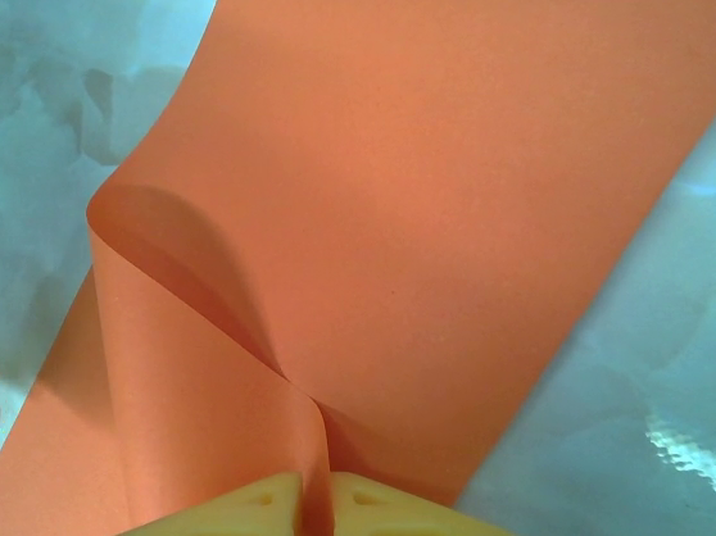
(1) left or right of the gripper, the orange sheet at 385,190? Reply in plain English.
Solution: Relative to the end effector, the orange sheet at 385,190 falls on the right.
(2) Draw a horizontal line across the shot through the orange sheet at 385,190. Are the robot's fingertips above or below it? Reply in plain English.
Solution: The robot's fingertips appear below the orange sheet at 385,190 in the shot.
